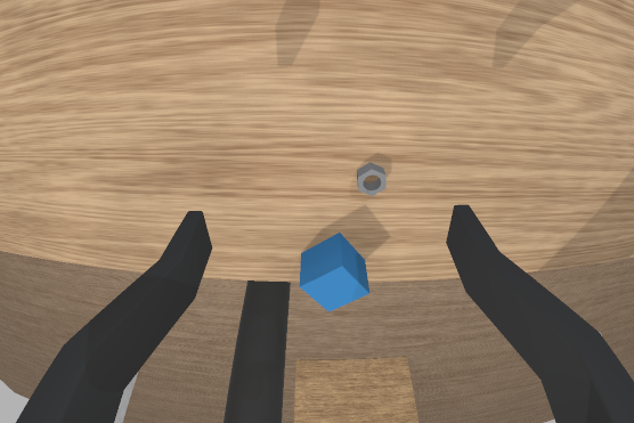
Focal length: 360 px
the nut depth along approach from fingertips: 0.07 m
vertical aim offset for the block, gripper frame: 0.07 m down
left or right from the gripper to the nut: right
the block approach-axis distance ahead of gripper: 0.04 m
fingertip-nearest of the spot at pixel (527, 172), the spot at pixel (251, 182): the spot at pixel (251, 182)
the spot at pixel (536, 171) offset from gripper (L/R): 0.14 m to the right
